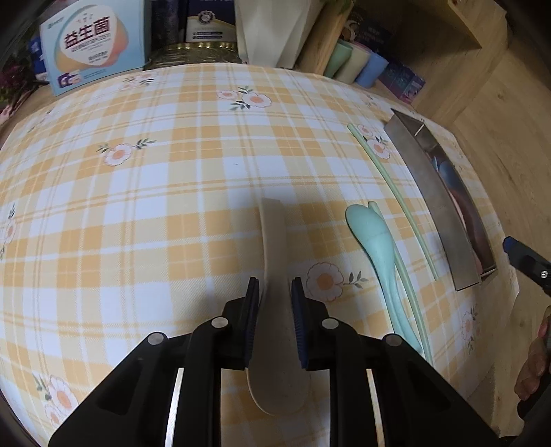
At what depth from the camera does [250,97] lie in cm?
23.5

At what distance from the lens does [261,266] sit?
14.3cm

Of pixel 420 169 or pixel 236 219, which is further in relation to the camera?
pixel 420 169

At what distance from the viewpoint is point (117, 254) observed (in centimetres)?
12.0

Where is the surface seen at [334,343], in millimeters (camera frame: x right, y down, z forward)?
(22, 43, 68)

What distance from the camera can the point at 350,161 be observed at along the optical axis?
0.714ft

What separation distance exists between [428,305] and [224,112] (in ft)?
0.99

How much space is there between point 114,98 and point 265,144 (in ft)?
0.78

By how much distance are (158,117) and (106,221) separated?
132mm

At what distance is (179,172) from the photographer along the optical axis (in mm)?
161

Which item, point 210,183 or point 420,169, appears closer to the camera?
point 210,183

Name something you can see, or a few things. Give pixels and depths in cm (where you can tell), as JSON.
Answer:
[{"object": "beige spoon", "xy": [275, 309], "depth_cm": 12.6}, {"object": "box", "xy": [92, 45]}]

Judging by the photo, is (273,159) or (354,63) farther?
(354,63)

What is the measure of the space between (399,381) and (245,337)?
0.06 metres

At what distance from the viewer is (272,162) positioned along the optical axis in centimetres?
18.8

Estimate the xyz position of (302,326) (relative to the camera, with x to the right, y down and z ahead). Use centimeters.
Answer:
(1.2, 3.9, 7.9)

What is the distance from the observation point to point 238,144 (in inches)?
7.43

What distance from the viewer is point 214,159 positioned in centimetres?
17.4
